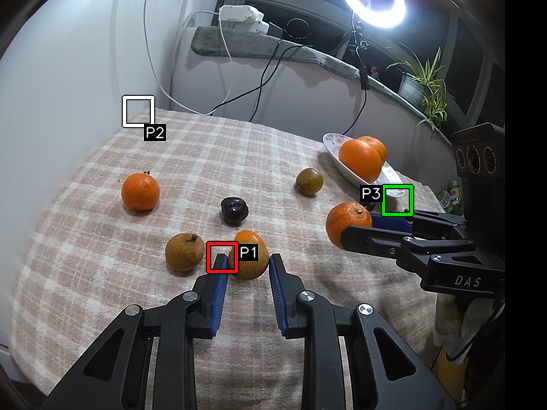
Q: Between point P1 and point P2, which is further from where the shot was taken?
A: point P2
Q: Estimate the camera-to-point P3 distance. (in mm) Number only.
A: 295
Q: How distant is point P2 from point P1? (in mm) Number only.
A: 358
